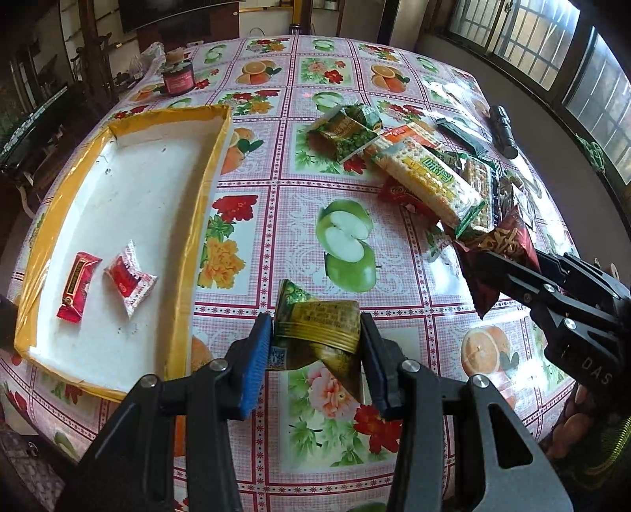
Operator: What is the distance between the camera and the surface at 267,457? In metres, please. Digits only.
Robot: 0.107
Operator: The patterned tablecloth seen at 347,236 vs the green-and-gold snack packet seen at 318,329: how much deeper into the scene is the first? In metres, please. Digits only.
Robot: 0.092
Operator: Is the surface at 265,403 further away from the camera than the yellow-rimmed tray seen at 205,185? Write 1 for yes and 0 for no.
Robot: 0
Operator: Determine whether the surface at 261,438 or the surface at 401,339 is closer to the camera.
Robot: surface at 261,438
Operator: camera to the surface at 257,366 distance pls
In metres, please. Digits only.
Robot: 0.082
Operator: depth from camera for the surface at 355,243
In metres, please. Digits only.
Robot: 0.190
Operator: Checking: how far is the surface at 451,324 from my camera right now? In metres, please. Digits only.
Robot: 0.164
